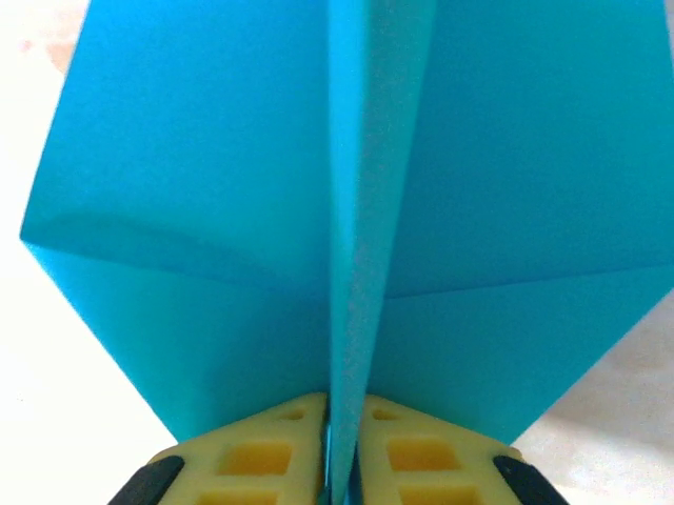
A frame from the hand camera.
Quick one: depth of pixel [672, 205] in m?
0.062 m
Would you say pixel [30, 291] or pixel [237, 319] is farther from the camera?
Pixel [30, 291]
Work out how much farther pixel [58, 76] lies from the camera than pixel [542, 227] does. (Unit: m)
0.027 m
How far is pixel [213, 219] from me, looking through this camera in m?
0.059 m
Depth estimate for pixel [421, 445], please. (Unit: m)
0.070 m
